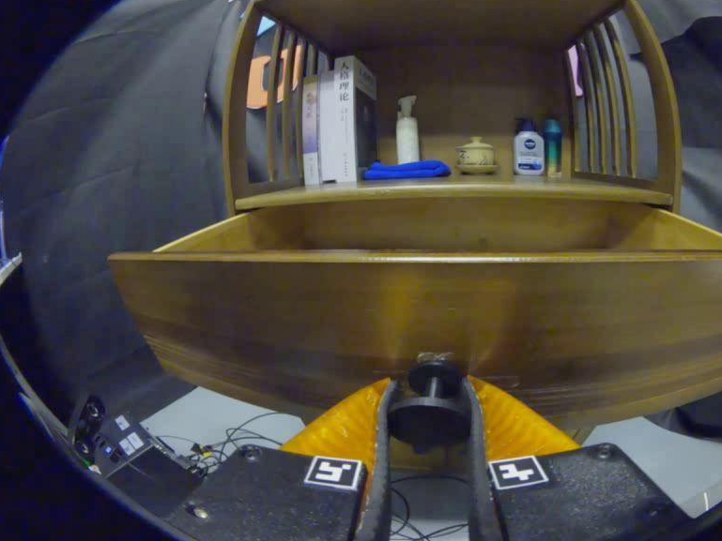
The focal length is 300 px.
- I need to know if the drawer at (453, 312) is closer than 20 cm to the camera. (Y/N)
= Y
- Which is at a greater distance from the camera, the countertop at (453, 191) or the bright blue cloth at (407, 170)?
= bright blue cloth
- what is distance of the cream pot at (475, 155) to the camera
Report lengths in centimeters. Number only.
= 49.0
- Report the depth value at the white blue-capped bottle at (529, 147). Report lengths in centimeters. Number only.
= 48.2
